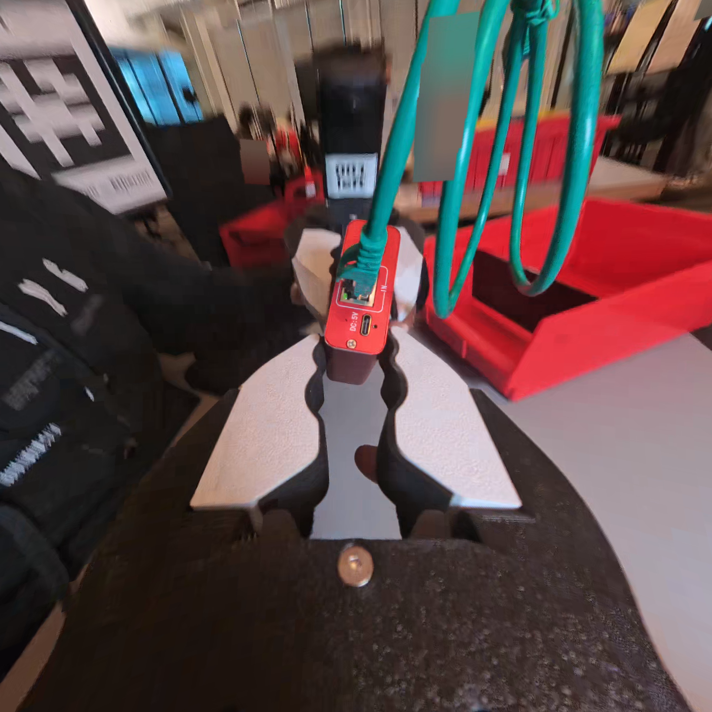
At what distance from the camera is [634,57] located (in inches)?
76.63

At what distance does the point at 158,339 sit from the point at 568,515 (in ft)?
1.47

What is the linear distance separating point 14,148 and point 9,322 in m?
0.46

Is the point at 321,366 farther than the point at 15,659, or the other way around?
the point at 15,659

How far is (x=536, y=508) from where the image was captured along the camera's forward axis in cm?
6.2

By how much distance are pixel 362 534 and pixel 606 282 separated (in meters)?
0.47

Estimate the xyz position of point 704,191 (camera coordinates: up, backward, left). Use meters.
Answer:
(1.469, -2.662, -3.102)

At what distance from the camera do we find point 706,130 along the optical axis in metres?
2.48

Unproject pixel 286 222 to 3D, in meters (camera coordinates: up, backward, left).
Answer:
(0.519, -1.159, 0.268)

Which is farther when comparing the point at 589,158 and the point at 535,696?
the point at 589,158

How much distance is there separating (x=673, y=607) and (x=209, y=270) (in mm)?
505

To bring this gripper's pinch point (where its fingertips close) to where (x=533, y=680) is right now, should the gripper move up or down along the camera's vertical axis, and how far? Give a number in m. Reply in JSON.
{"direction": "down", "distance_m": 0.050}

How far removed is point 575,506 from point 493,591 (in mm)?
29

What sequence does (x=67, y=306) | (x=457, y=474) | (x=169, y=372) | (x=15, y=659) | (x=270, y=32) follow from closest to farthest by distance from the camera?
(x=457, y=474), (x=15, y=659), (x=67, y=306), (x=169, y=372), (x=270, y=32)

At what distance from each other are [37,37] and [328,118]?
614 millimetres

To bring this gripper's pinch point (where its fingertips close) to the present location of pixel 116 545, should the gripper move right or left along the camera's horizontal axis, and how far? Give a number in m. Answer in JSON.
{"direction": "left", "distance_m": 0.044}

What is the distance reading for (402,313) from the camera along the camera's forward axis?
0.15 m

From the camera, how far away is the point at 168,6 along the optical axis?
438.8 cm

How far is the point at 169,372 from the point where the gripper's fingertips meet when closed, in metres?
0.38

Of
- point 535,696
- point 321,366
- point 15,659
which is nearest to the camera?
point 535,696

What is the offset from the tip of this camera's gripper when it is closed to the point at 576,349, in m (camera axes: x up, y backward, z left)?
(-0.003, -0.121, -0.196)

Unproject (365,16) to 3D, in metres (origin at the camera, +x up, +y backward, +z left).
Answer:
(5.378, -4.737, -0.156)

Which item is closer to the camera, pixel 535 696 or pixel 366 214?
pixel 535 696

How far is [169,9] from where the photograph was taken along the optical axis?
14.533 feet

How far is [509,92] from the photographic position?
0.13 m

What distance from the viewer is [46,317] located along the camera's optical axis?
0.27 m

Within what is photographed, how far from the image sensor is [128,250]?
0.35 metres
